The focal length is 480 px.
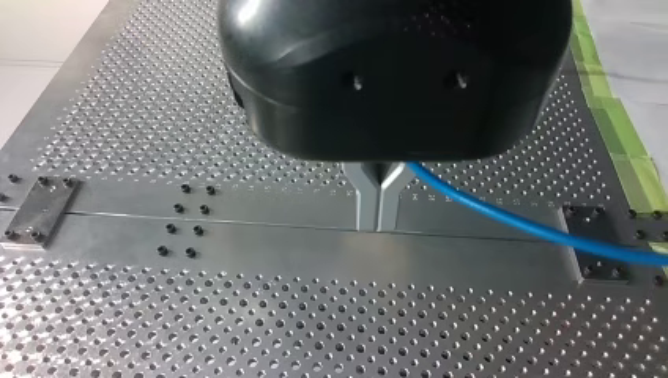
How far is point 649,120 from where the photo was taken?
67.1 centimetres

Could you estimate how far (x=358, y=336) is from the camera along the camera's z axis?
46.3 cm

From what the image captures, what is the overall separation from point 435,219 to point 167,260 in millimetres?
301

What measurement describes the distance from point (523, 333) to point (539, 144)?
280 millimetres

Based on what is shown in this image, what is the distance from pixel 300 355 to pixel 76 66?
0.579 m

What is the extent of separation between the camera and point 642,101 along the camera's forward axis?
2.297ft

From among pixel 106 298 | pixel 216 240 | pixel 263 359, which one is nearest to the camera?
pixel 263 359

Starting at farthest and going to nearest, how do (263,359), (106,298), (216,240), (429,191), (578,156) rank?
(578,156)
(429,191)
(216,240)
(106,298)
(263,359)

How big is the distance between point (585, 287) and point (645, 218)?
13.6cm

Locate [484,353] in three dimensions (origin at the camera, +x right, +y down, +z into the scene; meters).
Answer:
(0.137, 0.141, 0.453)

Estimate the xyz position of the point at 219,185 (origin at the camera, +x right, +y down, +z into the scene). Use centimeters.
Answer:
(-14.6, -2.3, 58.3)

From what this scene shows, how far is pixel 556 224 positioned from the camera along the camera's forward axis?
553mm

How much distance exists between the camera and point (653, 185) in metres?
0.593

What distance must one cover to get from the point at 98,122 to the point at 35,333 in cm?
30.6

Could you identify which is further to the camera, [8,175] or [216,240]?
[8,175]

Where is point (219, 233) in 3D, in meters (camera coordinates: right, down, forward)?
(-0.134, 0.034, 0.537)

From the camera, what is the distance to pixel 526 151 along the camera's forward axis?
626 mm

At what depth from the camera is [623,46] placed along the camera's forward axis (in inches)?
31.33

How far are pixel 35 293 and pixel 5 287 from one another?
3.4 cm

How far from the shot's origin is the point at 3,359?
17.43 inches

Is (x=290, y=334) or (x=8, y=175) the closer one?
(x=290, y=334)

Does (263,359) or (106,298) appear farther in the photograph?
(106,298)

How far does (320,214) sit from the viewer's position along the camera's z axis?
21.89 inches
